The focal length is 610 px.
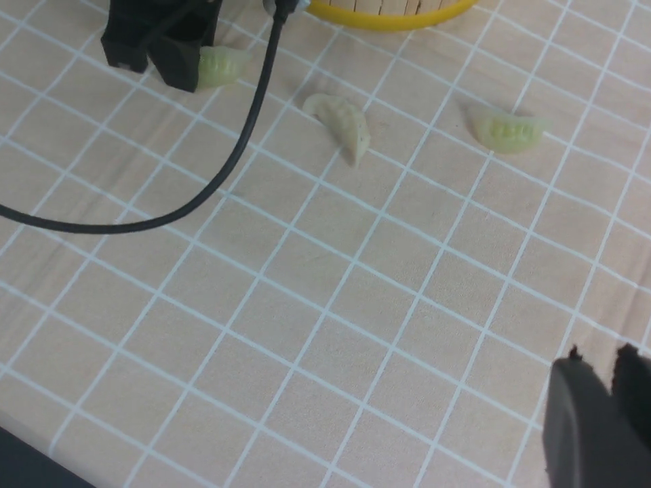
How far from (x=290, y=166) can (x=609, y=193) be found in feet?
0.76

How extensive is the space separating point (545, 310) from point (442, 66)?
20.2 cm

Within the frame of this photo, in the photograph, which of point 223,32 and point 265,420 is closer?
point 265,420

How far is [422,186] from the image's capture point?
0.43 m

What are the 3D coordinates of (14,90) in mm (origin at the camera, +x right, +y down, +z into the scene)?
(-215, -107, 443)

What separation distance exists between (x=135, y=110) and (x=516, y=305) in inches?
11.61

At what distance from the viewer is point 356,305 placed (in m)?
0.40

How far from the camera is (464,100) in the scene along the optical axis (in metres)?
0.46

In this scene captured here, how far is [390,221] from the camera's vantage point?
422 mm

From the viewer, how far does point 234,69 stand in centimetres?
45.8

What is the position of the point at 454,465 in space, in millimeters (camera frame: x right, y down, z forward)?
(77, 134, 366)

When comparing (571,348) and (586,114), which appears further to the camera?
(586,114)

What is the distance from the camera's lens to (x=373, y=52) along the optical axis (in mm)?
473

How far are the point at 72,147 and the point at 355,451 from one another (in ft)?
0.90

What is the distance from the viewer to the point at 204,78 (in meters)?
0.46

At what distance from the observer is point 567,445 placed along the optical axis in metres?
0.08

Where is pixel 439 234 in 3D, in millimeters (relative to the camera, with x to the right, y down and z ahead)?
(79, -6, 421)

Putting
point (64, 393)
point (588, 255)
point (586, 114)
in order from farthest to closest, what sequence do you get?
point (586, 114)
point (588, 255)
point (64, 393)

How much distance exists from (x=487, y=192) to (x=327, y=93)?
0.450 ft

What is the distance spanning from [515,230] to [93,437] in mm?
300

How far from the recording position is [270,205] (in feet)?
1.38

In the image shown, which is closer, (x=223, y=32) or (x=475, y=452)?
(x=475, y=452)

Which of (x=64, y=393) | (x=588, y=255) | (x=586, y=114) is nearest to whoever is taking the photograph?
(x=64, y=393)
